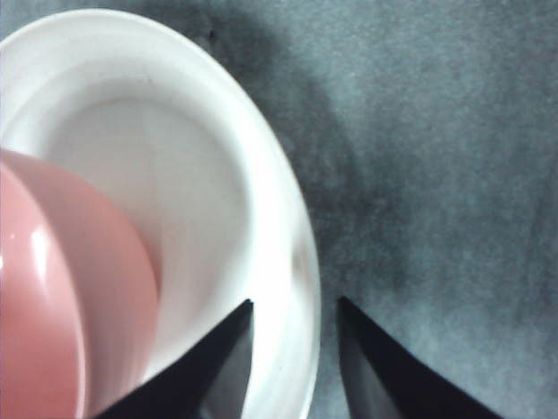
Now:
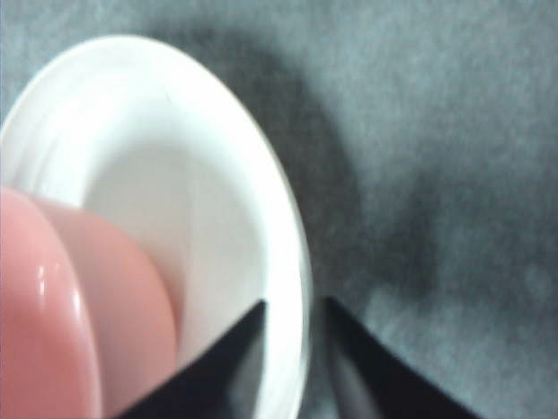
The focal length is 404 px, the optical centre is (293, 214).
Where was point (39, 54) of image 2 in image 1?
out of view
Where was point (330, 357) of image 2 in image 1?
on the gripper
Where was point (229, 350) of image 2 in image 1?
on the gripper
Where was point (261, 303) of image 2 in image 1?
on the gripper
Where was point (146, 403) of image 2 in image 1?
on the gripper
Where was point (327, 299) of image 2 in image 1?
on the gripper
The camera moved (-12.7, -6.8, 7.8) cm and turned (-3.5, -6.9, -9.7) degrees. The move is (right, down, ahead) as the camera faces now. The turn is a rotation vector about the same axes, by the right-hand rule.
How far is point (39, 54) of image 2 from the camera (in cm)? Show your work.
Match in image 1: out of view, so can't triangulate
Estimated depth ~ 23.0 cm
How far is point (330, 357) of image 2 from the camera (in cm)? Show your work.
Match in image 1: it moves with the camera, so can't triangulate
Estimated depth ~ 10.9 cm
